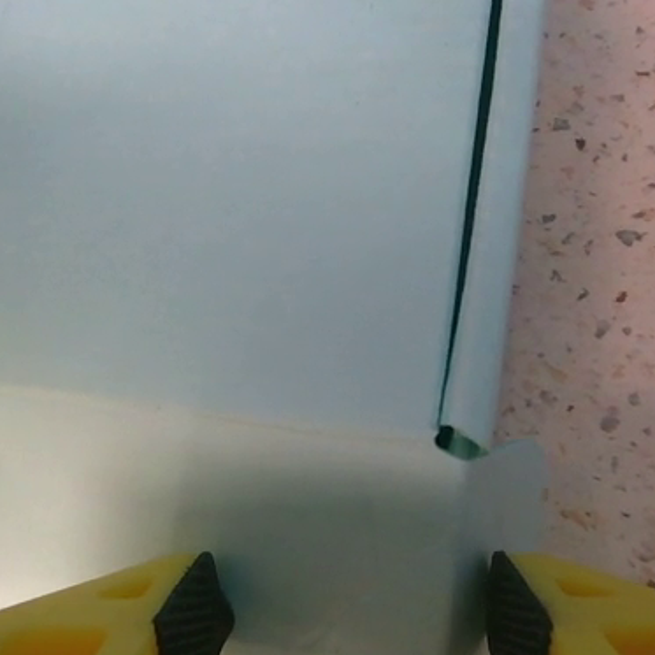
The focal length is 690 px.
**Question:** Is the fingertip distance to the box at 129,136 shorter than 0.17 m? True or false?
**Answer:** true

